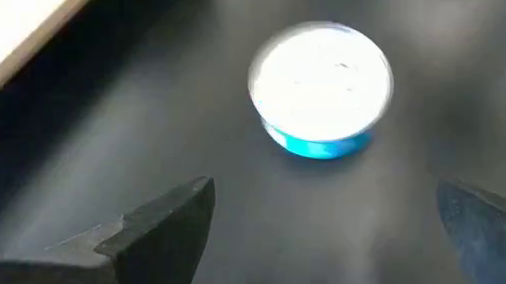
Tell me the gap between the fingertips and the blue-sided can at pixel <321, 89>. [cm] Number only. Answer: 9.8
